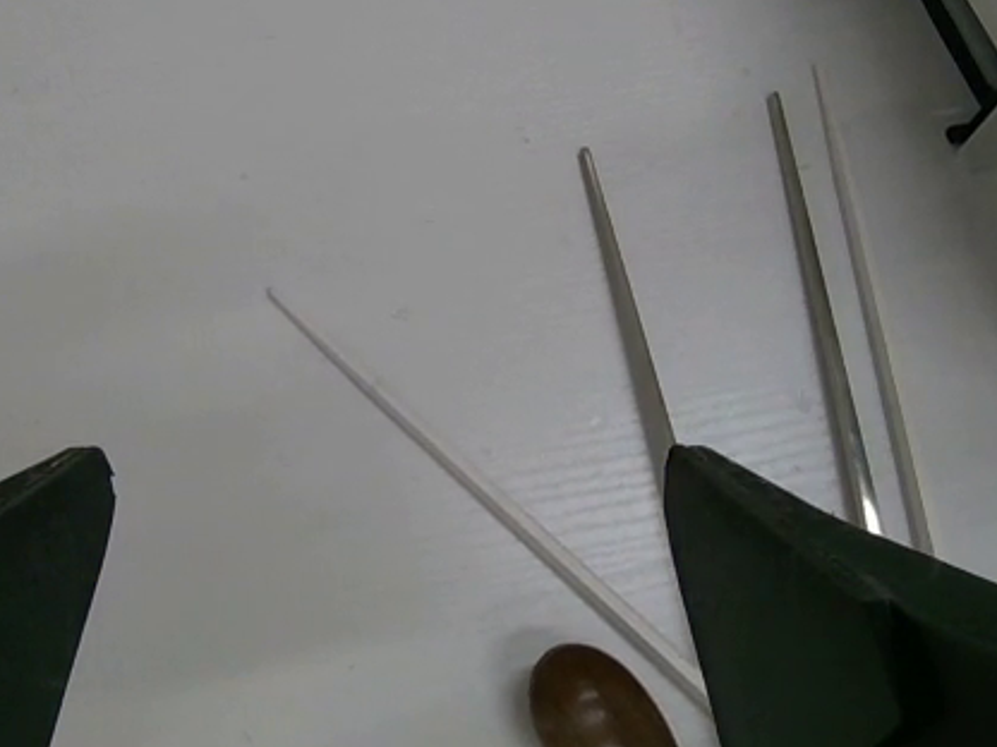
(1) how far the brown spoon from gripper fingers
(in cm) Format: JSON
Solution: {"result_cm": 13.8}
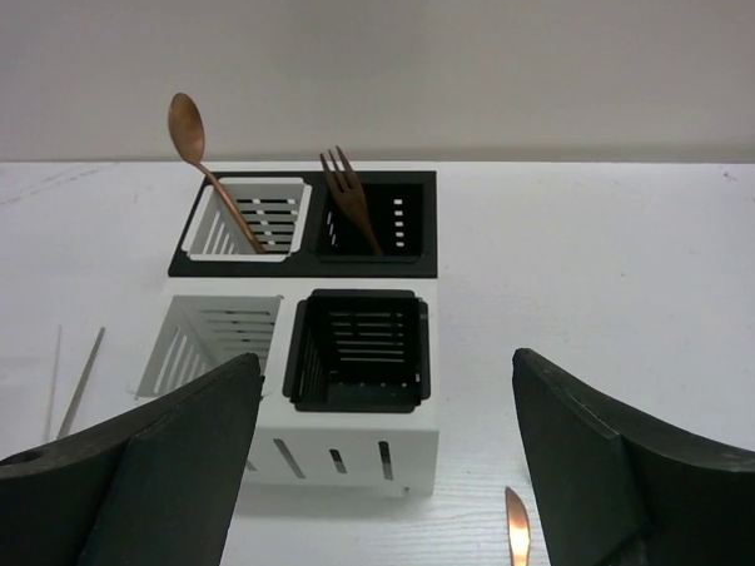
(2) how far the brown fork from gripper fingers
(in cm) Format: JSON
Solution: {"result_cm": 26.0}
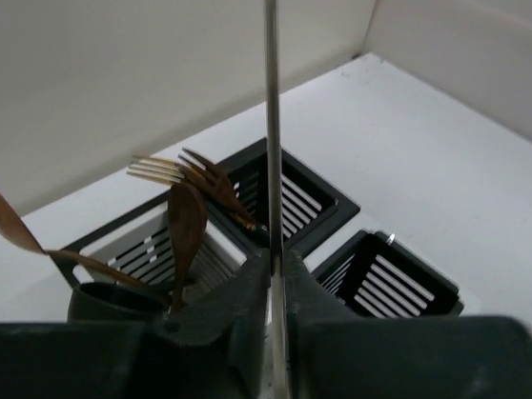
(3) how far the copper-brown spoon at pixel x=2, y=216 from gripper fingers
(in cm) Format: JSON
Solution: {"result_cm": 14.6}
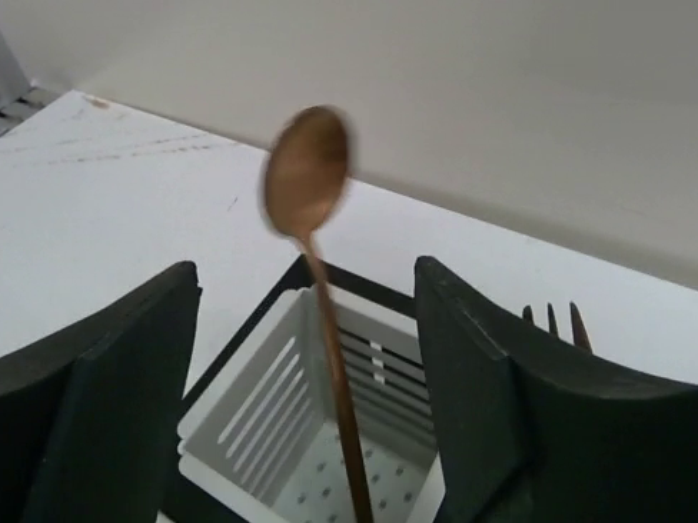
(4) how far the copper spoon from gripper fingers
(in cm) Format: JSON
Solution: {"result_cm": 6.7}
